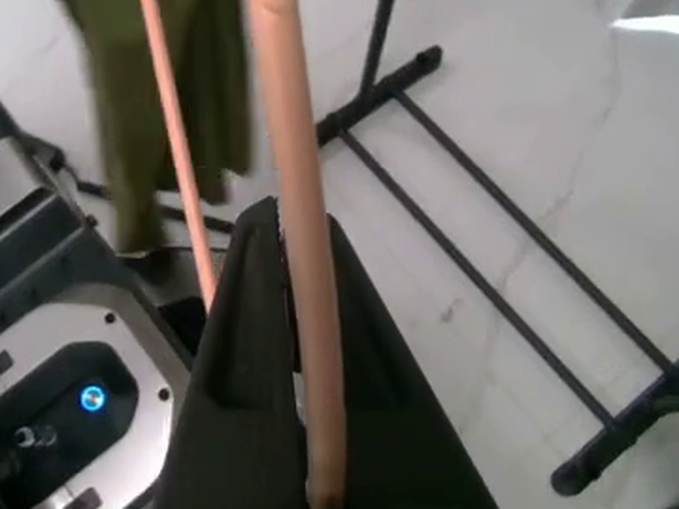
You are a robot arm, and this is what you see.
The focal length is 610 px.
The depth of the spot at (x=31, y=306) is 0.391 m.
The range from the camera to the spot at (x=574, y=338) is 1.137 m.
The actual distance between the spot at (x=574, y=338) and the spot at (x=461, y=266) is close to 0.220 m.
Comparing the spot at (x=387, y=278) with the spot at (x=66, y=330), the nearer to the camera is the spot at (x=66, y=330).
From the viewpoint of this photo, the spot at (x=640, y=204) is 1.241 m away.
